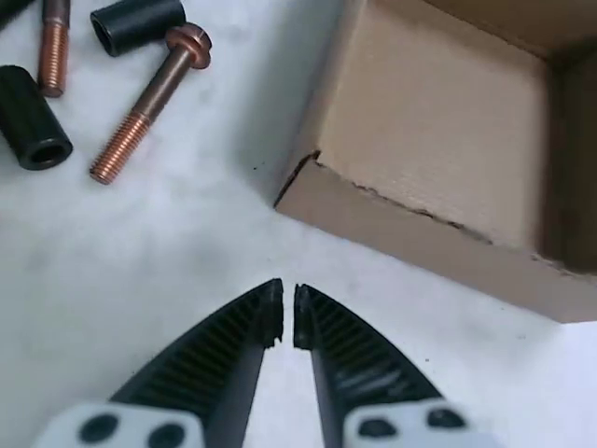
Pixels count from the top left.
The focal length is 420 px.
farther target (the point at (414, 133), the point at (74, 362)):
the point at (414, 133)
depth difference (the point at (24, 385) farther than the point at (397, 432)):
6 cm
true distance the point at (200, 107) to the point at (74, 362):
11 cm
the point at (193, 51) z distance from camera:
17 cm
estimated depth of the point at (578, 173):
22 cm
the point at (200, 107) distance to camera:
18 cm
